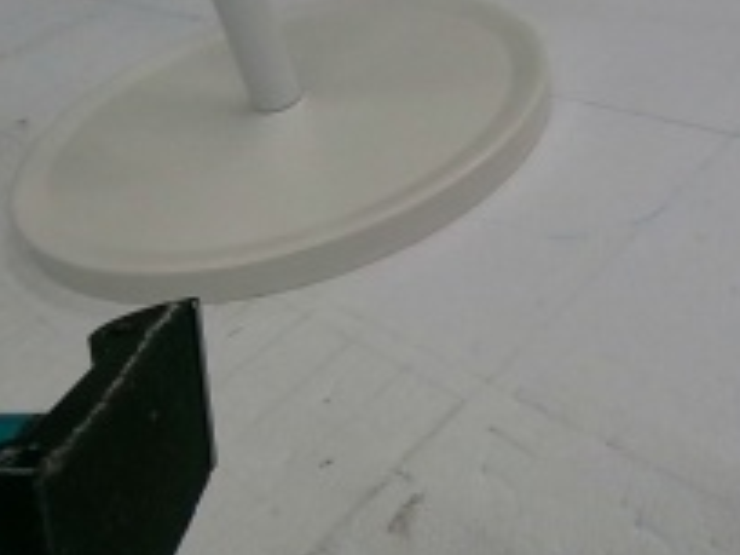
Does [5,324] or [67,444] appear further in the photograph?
[5,324]

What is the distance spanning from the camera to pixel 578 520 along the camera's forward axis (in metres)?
0.152

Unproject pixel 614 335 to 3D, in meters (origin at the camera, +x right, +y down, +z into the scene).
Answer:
(0.060, 0.014, 0.188)

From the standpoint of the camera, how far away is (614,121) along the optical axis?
0.263m

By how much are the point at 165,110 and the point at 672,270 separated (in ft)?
0.708

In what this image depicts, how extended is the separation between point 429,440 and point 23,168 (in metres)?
0.219

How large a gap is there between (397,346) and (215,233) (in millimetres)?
75

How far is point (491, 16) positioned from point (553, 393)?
0.200 meters

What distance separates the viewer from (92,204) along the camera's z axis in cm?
27.9

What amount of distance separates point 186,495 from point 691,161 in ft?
0.639

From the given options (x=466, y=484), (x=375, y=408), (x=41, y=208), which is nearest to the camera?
(x=466, y=484)

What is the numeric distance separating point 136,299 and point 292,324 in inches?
2.15

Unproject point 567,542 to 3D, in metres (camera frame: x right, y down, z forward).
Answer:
(0.038, 0.051, 0.149)

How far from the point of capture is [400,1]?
0.363 metres

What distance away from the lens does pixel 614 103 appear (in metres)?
0.273

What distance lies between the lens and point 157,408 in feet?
0.296

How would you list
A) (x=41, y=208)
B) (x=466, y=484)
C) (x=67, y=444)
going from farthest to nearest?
(x=41, y=208), (x=466, y=484), (x=67, y=444)

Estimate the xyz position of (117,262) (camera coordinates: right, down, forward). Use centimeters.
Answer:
(-7.6, -0.4, 24.4)

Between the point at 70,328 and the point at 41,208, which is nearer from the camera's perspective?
the point at 70,328

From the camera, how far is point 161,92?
34.6 centimetres

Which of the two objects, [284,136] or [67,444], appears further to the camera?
[284,136]

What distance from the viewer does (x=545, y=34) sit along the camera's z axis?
329mm

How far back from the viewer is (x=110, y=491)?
7.8 cm
